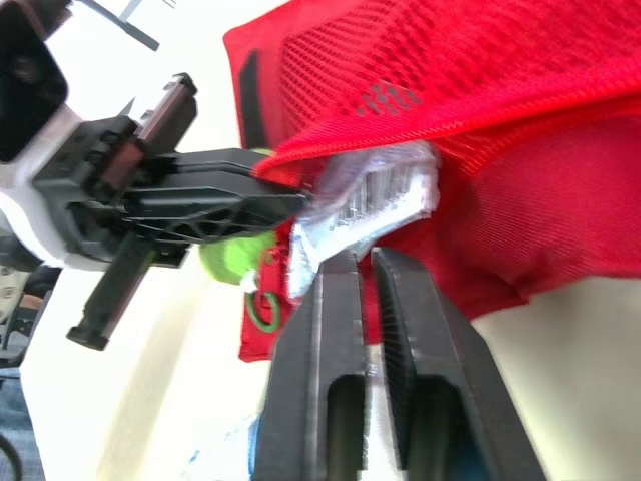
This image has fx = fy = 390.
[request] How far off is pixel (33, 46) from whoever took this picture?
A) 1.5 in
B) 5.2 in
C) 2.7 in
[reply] B)
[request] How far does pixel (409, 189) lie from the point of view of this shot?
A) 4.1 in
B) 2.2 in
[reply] A)
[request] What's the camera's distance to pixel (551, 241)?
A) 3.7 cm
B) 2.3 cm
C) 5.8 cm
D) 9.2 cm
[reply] D)
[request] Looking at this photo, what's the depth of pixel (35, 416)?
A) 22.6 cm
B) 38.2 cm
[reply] B)
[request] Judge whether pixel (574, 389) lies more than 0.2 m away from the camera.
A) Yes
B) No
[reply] B)
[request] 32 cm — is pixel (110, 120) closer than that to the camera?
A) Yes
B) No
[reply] A)
